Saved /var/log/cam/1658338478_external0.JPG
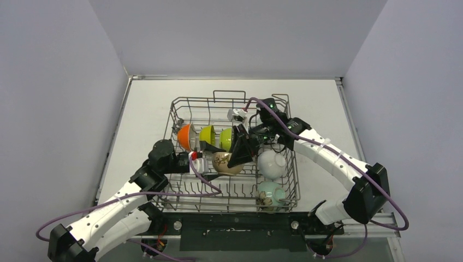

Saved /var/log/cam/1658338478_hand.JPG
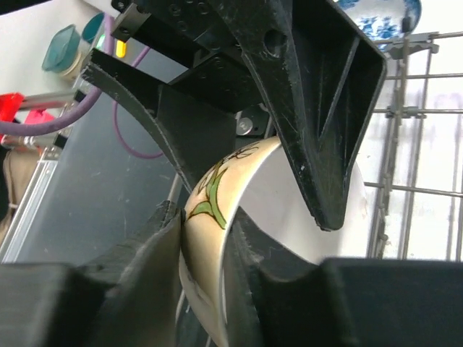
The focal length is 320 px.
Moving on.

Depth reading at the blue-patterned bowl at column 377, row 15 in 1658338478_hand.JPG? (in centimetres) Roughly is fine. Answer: Roughly 41 centimetres.
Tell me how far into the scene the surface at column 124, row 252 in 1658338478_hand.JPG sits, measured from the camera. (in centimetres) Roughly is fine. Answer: Somewhere near 8 centimetres.
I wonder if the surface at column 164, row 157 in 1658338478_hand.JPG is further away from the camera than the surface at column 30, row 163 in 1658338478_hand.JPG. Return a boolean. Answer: False
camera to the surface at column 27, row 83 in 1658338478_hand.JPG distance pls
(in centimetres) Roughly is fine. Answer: Close to 200 centimetres.
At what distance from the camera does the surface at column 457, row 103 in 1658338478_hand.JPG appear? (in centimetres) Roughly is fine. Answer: 36 centimetres.
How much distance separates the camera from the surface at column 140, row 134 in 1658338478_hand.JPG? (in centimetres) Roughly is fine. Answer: Its depth is about 59 centimetres.
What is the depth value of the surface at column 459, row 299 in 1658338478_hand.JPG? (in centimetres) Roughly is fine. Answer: Estimated at 3 centimetres.
